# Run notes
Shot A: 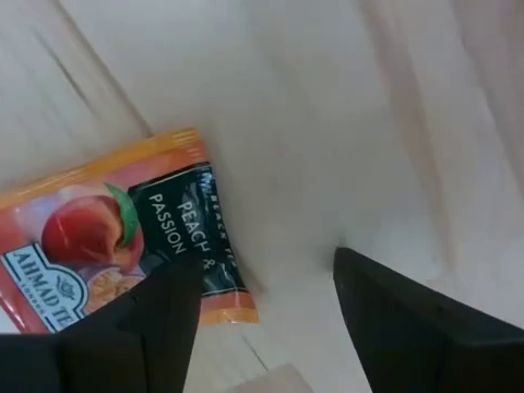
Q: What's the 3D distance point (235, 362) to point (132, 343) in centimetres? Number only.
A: 8.1
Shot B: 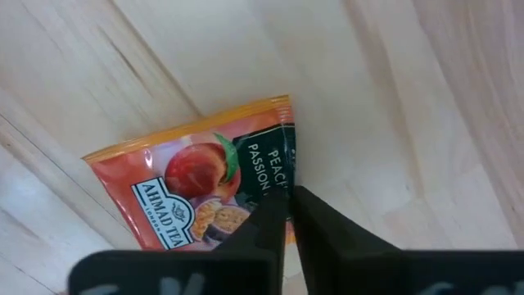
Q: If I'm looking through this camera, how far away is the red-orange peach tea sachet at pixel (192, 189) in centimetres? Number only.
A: 9.5
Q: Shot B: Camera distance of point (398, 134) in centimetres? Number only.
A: 9.4
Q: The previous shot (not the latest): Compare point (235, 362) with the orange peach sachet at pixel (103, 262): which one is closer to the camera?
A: orange peach sachet at pixel (103, 262)
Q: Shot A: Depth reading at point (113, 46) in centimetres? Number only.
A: 8.6
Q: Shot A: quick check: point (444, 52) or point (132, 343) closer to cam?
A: point (132, 343)
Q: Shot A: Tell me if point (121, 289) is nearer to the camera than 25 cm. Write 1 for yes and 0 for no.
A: 1
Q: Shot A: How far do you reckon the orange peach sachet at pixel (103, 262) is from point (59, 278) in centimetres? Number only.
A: 1.5
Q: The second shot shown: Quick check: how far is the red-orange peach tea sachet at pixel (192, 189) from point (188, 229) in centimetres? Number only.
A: 1.8
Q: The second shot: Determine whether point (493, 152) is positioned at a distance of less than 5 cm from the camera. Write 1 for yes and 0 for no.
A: 0
